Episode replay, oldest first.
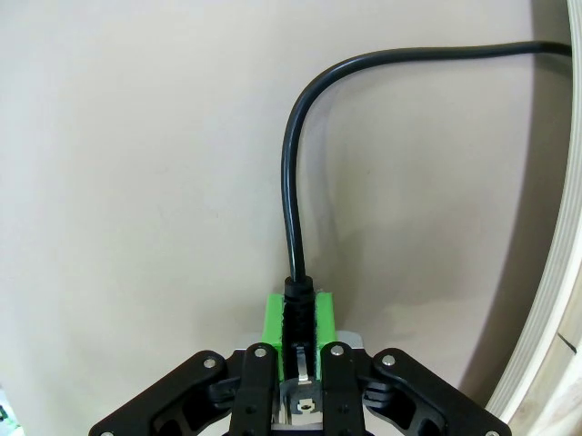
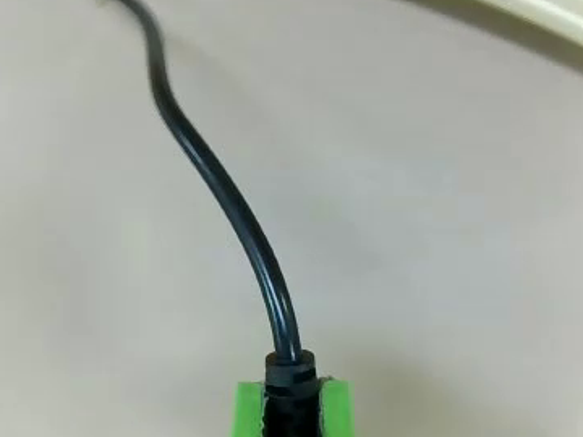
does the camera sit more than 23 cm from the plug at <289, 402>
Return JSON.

{"estimate": false}

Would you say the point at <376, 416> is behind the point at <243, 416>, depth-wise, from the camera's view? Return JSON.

{"estimate": true}

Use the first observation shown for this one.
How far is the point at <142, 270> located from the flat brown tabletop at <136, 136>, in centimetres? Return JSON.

{"estimate_cm": 7.1}

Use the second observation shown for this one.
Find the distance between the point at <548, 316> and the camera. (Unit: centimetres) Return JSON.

{"estimate_cm": 26.3}

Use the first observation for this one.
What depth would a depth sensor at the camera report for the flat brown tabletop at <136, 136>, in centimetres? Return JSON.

{"estimate_cm": 15.1}

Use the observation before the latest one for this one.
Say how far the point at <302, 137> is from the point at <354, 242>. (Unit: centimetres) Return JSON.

{"estimate_cm": 5.4}

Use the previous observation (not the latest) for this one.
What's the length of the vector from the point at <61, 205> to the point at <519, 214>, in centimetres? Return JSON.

{"estimate_cm": 25.6}

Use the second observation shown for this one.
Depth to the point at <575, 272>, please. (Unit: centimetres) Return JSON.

{"estimate_cm": 26.3}

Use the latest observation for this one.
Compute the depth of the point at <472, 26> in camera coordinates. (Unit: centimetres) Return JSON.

{"estimate_cm": 28.4}

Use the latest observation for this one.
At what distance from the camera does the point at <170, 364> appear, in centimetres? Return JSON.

{"estimate_cm": 28.6}

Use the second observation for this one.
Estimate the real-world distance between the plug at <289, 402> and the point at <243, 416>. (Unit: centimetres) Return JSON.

{"estimate_cm": 1.2}

